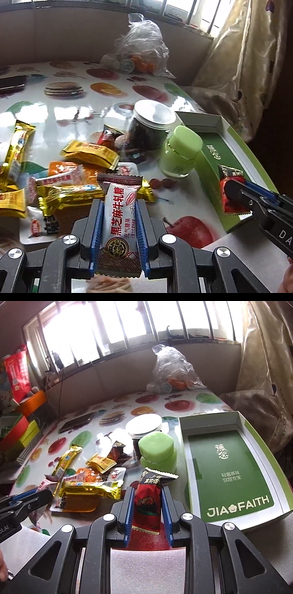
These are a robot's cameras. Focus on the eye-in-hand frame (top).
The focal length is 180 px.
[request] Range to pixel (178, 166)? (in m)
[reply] About 0.258 metres
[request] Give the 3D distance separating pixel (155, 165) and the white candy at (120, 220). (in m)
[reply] About 0.189 metres
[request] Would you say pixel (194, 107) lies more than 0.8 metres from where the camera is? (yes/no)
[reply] No
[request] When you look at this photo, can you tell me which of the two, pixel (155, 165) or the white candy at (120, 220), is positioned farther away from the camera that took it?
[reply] Pixel (155, 165)
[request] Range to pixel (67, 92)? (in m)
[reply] About 0.369 metres
